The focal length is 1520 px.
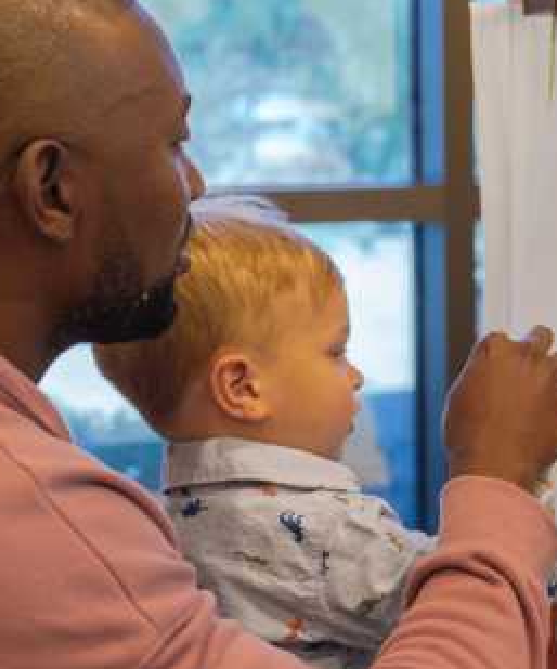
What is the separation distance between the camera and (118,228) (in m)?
0.87

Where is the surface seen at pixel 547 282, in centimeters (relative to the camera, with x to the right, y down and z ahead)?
(23, -4, 127)

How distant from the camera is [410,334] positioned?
294 cm

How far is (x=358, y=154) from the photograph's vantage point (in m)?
2.87

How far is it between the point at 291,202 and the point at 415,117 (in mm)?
409

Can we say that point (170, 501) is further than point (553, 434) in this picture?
Yes

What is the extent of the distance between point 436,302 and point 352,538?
1.73 meters

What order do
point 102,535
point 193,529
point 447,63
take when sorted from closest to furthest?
point 102,535 → point 193,529 → point 447,63

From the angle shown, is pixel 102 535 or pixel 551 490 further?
pixel 551 490

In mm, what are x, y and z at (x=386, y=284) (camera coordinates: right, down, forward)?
(206, -94, 2876)

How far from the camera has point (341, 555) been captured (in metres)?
1.10

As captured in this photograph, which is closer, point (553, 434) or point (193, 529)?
point (553, 434)

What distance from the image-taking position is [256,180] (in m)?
2.76

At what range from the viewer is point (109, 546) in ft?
2.46

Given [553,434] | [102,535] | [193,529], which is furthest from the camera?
[193,529]

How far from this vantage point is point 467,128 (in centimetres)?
271

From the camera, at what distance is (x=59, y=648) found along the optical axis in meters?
0.72

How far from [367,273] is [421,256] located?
107mm

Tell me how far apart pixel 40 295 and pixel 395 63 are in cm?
210

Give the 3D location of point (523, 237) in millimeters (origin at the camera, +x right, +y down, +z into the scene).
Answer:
(211, -84, 1304)

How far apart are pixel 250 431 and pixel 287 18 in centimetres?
177

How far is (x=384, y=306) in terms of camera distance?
2.90 metres

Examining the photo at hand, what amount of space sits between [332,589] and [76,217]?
376mm
